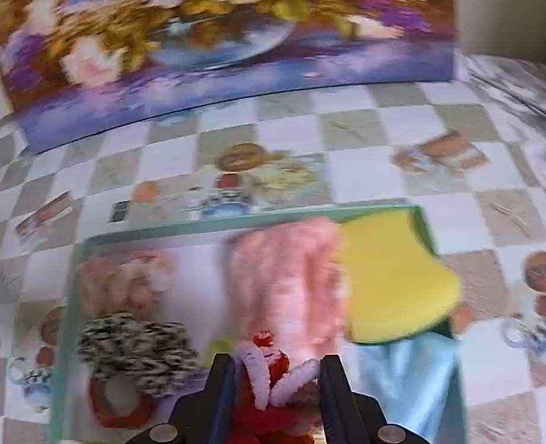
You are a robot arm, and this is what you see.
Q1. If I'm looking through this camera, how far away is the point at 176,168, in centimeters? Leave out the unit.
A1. 37.3

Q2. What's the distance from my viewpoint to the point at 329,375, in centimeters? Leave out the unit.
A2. 9.7

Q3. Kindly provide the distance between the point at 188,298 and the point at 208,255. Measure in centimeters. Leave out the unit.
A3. 4.1

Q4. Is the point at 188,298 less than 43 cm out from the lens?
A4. yes

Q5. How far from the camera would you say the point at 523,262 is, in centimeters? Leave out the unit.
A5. 25.8

